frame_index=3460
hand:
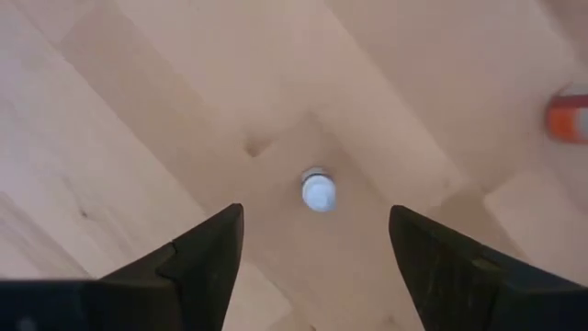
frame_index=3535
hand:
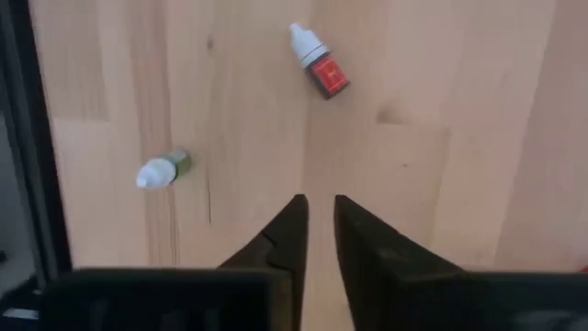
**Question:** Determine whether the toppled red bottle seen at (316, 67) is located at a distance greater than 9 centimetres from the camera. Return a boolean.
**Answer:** True

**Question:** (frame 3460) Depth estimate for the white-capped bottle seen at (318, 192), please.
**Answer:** 15.3 centimetres

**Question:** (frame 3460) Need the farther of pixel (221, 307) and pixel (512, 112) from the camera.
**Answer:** Pixel (512, 112)

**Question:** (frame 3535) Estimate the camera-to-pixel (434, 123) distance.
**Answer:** 19.2 centimetres

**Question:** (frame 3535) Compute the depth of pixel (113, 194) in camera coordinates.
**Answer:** 21.9 centimetres

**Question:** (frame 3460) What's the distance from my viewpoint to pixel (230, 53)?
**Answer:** 17.8 centimetres

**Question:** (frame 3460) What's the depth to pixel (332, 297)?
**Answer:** 20.2 centimetres

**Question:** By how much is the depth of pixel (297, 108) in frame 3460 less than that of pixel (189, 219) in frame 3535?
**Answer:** 3.7 centimetres

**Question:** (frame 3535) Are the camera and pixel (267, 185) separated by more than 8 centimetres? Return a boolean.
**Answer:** True

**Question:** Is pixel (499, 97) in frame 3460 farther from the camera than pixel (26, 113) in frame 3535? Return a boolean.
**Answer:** False

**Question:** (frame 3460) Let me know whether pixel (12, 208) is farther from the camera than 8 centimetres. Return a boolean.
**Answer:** True

